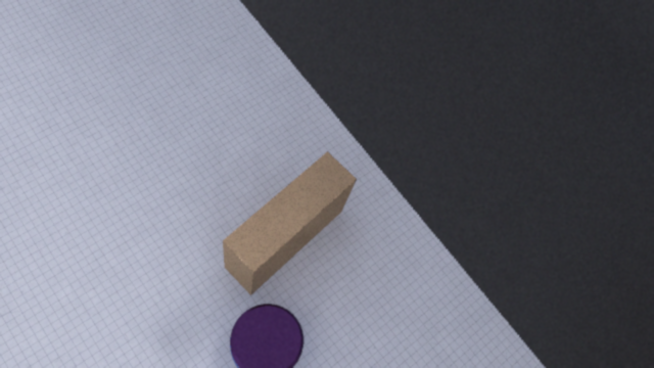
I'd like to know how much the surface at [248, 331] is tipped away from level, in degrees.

about 0 degrees

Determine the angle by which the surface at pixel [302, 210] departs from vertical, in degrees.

about 90 degrees

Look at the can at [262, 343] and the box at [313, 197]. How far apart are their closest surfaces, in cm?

about 1.9 cm

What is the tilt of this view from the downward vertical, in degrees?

about 26 degrees

